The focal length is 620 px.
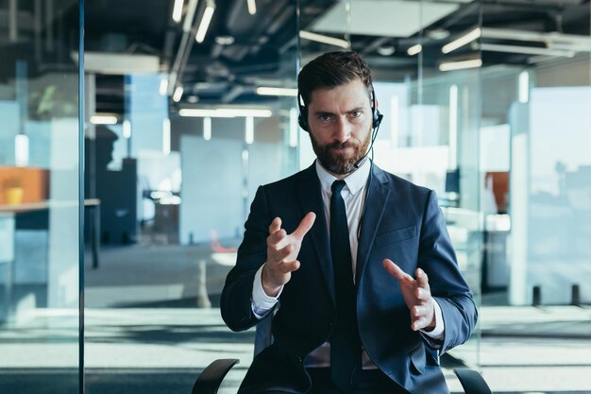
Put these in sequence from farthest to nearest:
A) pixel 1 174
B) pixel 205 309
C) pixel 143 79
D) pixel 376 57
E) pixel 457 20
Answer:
pixel 376 57
pixel 143 79
pixel 205 309
pixel 457 20
pixel 1 174

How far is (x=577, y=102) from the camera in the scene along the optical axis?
5.89 meters

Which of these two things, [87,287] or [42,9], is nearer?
[42,9]

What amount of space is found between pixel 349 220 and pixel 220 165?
4.38 meters

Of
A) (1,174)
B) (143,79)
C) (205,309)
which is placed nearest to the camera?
(1,174)

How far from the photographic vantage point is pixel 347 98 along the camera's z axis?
143cm

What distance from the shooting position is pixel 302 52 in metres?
3.52

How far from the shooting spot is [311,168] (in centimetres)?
157

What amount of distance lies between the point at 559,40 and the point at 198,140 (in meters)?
4.33

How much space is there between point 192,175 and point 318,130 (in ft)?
15.0

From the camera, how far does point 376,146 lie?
13.8 feet

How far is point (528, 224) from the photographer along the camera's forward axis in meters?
6.41

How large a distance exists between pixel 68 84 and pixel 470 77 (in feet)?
8.01

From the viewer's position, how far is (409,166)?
460 centimetres

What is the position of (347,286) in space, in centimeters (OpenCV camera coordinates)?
(12, 21, 142)

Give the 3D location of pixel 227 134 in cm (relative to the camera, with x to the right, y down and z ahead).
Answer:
(-64, -58, 577)

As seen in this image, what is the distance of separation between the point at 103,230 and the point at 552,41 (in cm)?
550

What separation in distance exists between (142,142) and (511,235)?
3.95 m

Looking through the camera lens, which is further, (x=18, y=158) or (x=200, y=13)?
(x=200, y=13)

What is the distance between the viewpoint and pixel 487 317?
5.45m

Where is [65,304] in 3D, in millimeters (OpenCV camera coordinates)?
(-1397, 654, 3764)

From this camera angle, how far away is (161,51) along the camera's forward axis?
22.5 feet

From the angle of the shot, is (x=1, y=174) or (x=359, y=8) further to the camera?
(x=359, y=8)
